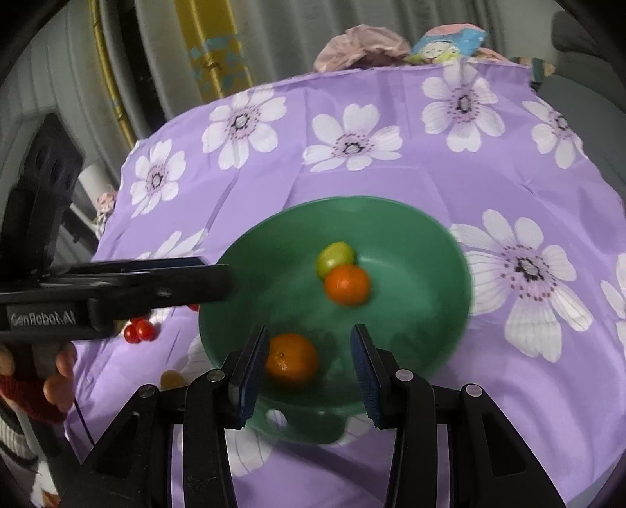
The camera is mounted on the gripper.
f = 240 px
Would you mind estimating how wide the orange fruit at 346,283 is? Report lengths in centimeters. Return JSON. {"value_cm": 4.3}
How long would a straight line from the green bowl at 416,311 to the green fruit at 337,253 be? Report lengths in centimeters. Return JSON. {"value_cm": 9.8}
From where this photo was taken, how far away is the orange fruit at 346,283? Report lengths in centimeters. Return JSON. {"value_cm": 21.7}
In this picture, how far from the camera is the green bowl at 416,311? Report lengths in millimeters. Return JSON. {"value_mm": 206}
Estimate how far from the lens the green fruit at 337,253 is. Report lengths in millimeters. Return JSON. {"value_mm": 248}
